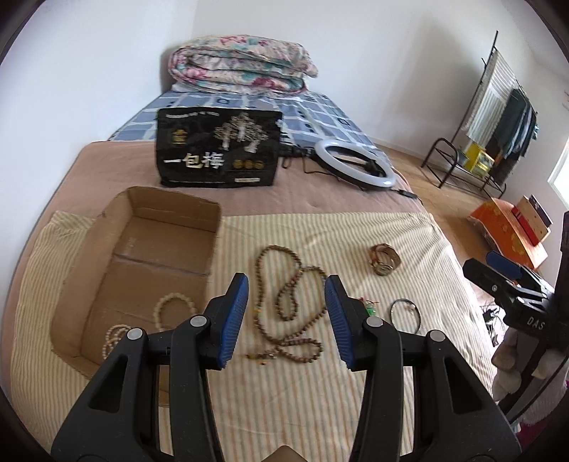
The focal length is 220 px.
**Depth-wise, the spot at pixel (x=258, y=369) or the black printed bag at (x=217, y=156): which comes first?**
The spot at pixel (x=258, y=369) is nearer the lens.

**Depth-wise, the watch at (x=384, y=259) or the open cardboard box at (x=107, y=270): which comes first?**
The open cardboard box is nearer the lens.

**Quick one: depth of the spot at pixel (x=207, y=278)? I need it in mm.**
273 mm or so.

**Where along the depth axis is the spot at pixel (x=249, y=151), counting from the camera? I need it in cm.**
I'd say 38.9 cm.

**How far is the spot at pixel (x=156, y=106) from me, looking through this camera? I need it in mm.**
Its depth is about 705 mm.

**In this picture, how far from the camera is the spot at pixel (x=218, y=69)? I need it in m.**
Depth: 0.831 m.

